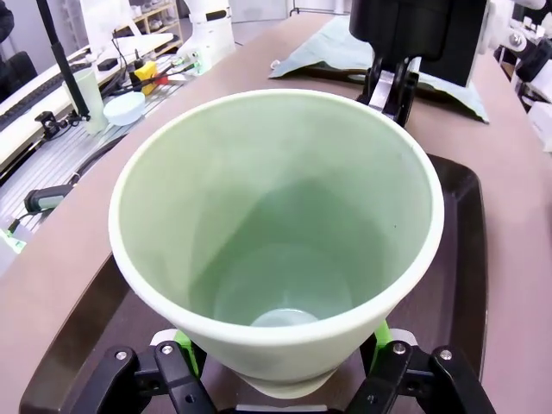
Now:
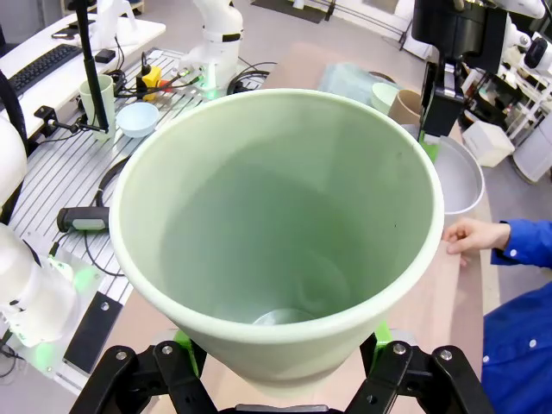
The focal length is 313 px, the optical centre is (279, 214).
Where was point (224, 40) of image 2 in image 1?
[209, 18]
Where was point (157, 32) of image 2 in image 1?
[164, 41]
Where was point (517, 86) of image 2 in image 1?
out of view
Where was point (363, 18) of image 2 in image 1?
hidden
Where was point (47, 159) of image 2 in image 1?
[42, 157]
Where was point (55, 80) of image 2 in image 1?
[60, 91]
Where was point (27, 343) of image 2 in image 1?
out of view
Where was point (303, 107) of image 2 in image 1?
moved
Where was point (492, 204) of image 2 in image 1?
out of view
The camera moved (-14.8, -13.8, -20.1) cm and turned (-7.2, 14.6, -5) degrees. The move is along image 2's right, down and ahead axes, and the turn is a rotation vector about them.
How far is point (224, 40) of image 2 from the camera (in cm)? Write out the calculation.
Same point in image 1: (209, 18)
Lens distortion: too large to triangulate
Depth by eye: about 77.8 cm
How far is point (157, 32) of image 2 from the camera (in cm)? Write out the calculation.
Same point in image 1: (164, 41)
Lens distortion: too large to triangulate
Depth by eye: about 98.4 cm
